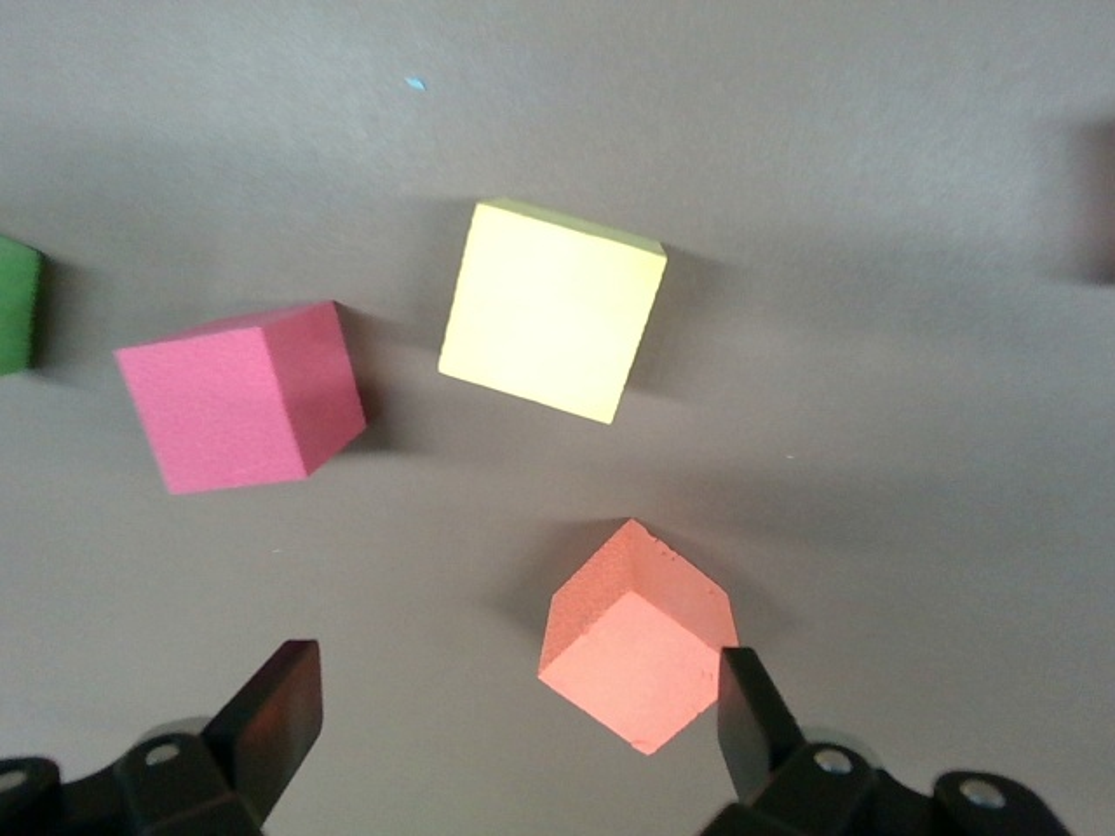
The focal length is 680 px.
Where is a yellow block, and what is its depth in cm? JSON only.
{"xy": [553, 312], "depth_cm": 22.4}
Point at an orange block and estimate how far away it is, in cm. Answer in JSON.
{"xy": [636, 636], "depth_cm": 26.8}
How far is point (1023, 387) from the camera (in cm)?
27.6
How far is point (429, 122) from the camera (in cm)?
26.4
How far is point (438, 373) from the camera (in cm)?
30.0
